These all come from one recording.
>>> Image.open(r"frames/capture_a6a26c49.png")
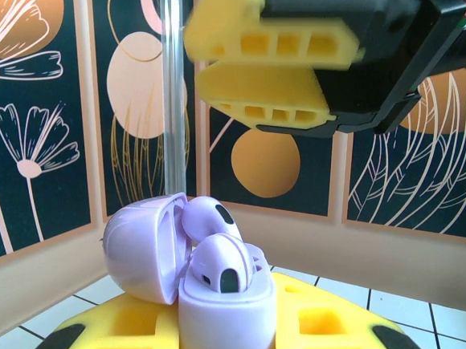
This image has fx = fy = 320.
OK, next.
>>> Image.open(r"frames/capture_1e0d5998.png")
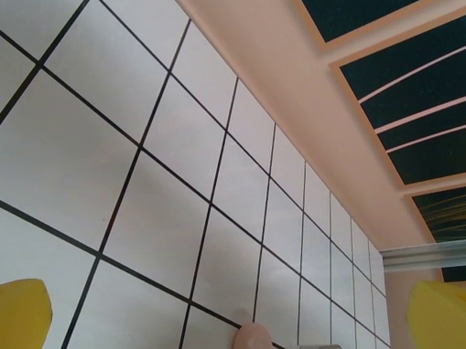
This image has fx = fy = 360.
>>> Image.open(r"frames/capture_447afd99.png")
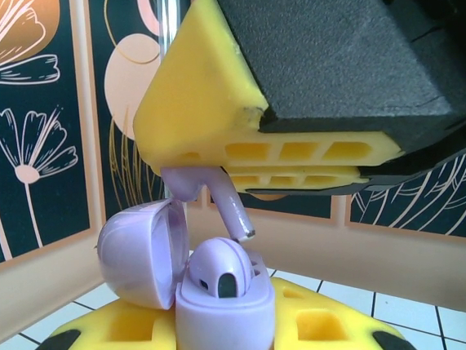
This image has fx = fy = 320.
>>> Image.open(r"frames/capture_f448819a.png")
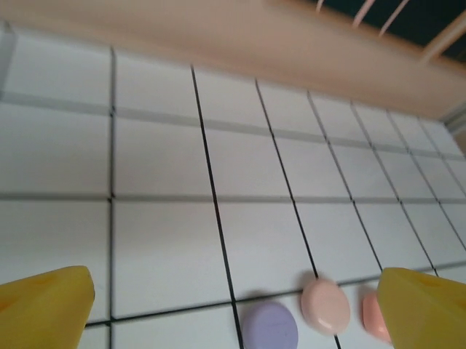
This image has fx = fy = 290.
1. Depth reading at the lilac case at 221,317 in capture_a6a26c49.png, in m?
I'd say 0.061m.
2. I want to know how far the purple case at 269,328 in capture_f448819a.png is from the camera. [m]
Around 0.238m.
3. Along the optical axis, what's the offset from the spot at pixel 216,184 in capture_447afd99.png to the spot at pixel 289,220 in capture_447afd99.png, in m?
0.683m more distance.
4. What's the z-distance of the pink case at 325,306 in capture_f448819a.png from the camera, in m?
Roughly 0.264m from the viewpoint.
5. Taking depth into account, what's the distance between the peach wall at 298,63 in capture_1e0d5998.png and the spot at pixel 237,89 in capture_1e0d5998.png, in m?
They're about 0.095m apart.
